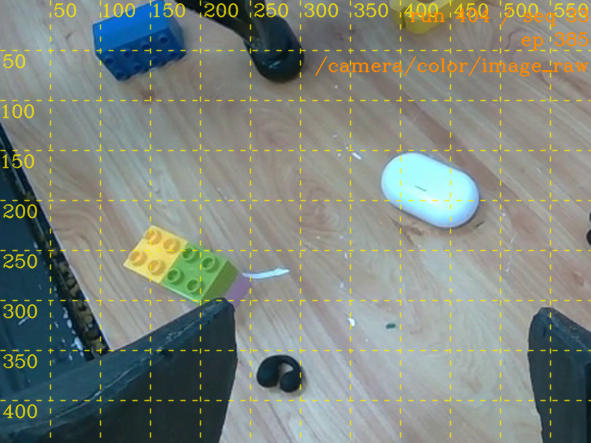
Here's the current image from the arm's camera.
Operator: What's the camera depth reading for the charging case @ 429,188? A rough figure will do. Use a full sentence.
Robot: The z-distance from the camera to the charging case @ 429,188 is 0.37 m.
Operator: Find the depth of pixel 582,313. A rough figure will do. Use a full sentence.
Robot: Pixel 582,313 appears at a camera distance of 0.32 m.
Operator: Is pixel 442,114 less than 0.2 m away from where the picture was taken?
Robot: No.
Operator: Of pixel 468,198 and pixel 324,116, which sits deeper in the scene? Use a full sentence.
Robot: Between pixel 468,198 and pixel 324,116, the greater distance from the camera belongs to pixel 324,116.
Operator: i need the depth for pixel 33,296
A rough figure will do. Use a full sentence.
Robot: The picture puts pixel 33,296 at a depth of 0.46 m.
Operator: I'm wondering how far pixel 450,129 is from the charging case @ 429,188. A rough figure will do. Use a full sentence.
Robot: Measured point to point, the charging case @ 429,188 and pixel 450,129 are 0.07 m apart.
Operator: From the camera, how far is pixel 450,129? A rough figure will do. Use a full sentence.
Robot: From the look of it, pixel 450,129 is 0.41 m from the camera.
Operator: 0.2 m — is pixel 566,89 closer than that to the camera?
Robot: No.
